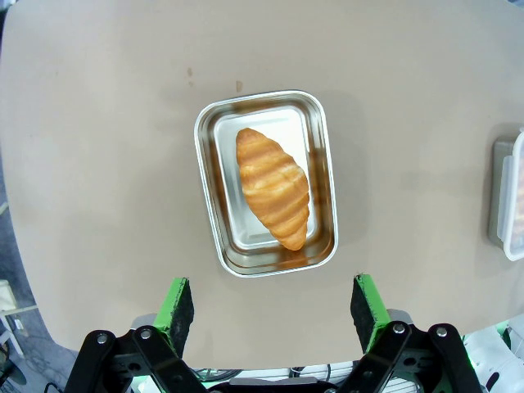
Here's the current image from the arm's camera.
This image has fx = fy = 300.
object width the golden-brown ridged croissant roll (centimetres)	6.5
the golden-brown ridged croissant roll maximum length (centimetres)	11.7
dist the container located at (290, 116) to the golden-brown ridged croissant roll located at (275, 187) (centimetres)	8.6
